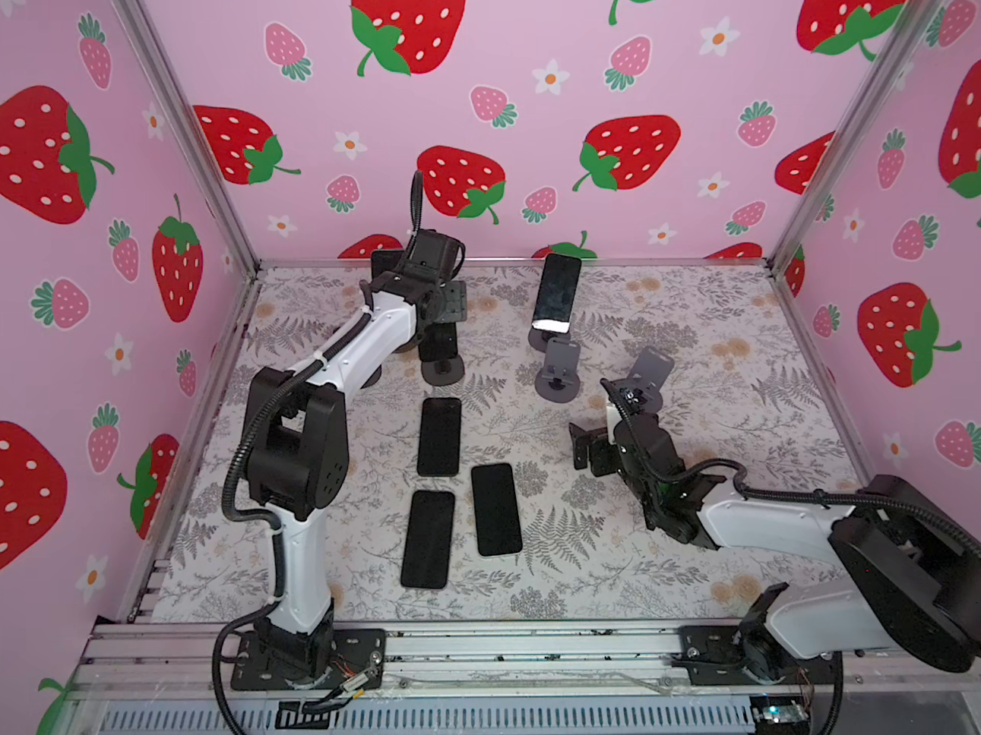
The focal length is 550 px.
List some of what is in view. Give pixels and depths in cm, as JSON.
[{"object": "silver edged black phone", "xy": [498, 528], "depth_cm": 87.5}, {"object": "purple edged black phone", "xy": [430, 537], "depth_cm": 86.3}, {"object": "black phone", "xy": [385, 261], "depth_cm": 100.6}, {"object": "black phone", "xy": [441, 424], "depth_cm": 98.2}, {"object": "green edged black phone", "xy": [555, 307], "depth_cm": 103.7}, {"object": "grey stand", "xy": [653, 367], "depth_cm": 95.1}]
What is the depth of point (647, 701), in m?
0.726
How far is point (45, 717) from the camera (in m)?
0.704
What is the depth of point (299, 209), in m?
1.146
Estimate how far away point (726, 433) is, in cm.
97.1
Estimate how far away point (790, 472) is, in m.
0.932
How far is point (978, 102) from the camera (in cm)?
76.6
